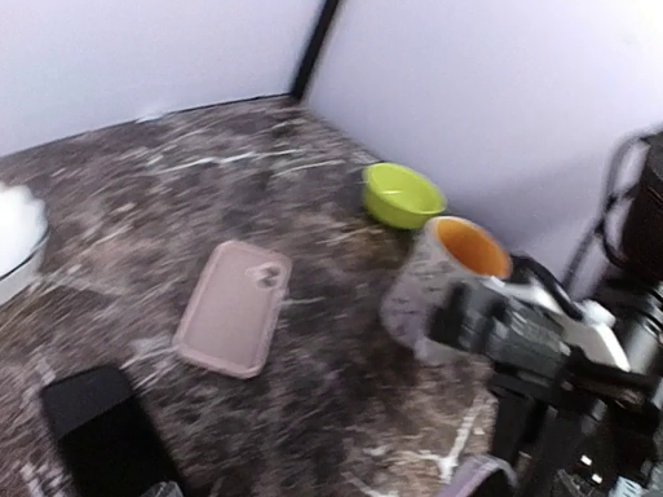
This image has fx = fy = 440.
Looking at the picture, what's the actual width of the pink case at (229, 322)? [centimetres]
Answer:
8.1 centimetres
Next, the distance between the phone at (111, 445) and the pink case at (229, 322). [centimetres]
Answer:
15.8 centimetres
